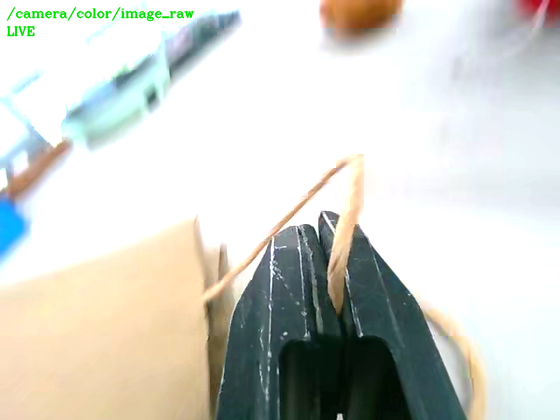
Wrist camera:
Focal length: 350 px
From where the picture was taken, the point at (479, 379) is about 10.5 cm away.
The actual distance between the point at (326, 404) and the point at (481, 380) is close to 7.0 cm.
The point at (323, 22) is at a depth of 37.1 cm.
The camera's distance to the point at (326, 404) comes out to 6.2 cm.
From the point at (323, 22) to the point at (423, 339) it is 38.7 cm.
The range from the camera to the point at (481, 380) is 10.5 cm.
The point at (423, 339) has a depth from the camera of 5.6 cm.
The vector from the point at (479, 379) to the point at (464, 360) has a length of 0.7 cm.
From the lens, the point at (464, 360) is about 11.0 cm away.
